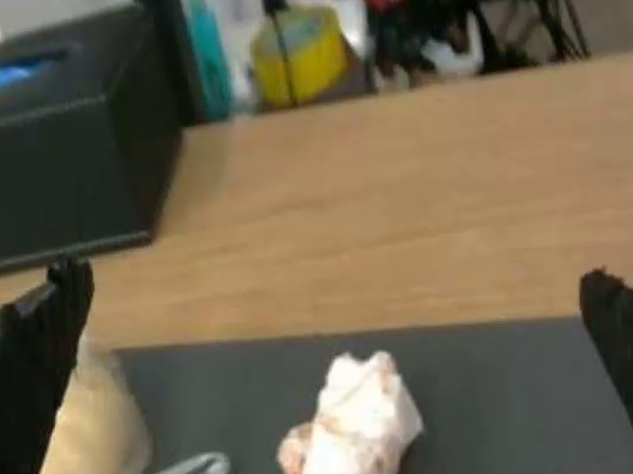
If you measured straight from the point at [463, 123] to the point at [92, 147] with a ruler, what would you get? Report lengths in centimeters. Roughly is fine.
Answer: Looks like 26 cm.
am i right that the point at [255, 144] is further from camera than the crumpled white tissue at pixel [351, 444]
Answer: Yes.
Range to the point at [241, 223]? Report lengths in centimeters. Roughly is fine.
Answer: 40 cm.
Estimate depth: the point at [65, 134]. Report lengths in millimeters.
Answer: It's roughly 368 mm from the lens.
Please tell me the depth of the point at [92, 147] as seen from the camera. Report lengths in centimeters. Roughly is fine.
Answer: Estimated at 37 cm.
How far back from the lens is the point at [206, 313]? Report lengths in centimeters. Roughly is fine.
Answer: Its depth is about 35 cm.
